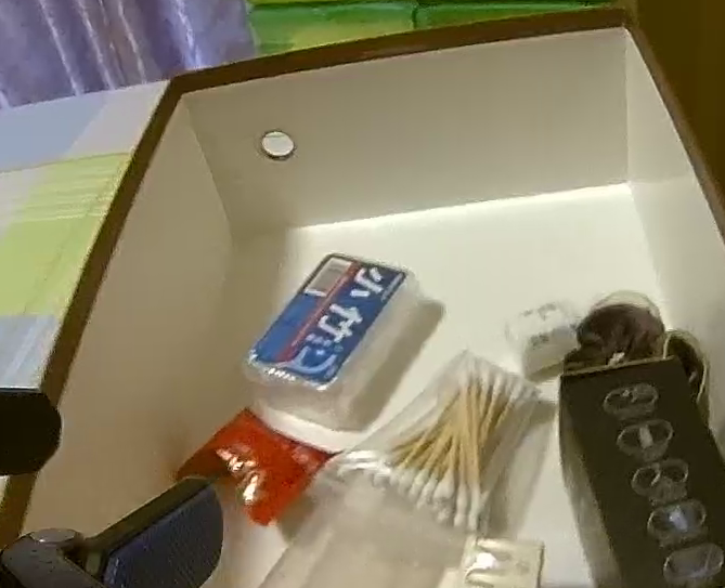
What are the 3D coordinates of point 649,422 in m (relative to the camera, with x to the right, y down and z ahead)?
(0.091, 0.041, 0.245)

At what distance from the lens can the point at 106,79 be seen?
156.6 cm

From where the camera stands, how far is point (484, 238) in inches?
17.41

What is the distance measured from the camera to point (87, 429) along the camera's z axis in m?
0.291

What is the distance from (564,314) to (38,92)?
5.169 ft

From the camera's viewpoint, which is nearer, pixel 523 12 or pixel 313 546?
pixel 313 546

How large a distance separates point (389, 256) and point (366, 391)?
10.0cm

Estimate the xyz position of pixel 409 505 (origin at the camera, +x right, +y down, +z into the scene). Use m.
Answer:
(0.017, 0.082, 0.311)

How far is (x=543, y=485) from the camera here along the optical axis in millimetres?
329

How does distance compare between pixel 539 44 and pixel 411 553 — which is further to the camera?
pixel 539 44

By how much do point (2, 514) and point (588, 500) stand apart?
0.186 meters

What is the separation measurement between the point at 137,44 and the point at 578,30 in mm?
1294

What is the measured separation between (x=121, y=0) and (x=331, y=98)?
47.45 inches

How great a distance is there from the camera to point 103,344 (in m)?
0.313

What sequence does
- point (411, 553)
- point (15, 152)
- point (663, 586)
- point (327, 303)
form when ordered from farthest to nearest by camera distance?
point (15, 152)
point (327, 303)
point (411, 553)
point (663, 586)

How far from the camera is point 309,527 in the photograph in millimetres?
326

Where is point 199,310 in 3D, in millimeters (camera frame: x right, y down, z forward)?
(-84, 8, 413)

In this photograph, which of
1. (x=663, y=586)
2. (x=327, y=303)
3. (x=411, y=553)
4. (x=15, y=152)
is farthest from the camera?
(x=15, y=152)

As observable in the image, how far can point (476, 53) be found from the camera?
39.6 cm

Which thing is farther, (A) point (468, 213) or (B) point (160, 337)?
(A) point (468, 213)

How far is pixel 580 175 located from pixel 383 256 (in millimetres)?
120

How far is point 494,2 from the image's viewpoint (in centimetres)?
47.4

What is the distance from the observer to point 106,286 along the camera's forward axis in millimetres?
321
